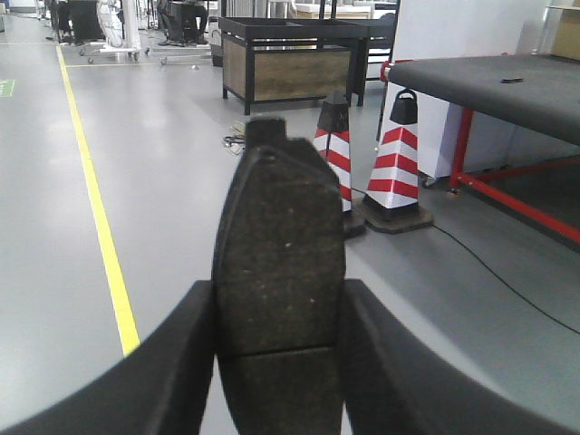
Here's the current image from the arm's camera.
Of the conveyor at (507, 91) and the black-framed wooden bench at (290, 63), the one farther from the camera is the black-framed wooden bench.
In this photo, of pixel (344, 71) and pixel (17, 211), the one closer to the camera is pixel (17, 211).
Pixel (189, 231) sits 2.10 m from the camera.
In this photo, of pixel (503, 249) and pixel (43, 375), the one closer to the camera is pixel (43, 375).
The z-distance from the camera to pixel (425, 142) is 2.60 m.
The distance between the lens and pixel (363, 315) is 0.10 m.
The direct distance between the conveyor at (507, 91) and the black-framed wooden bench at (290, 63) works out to 2.53 m.
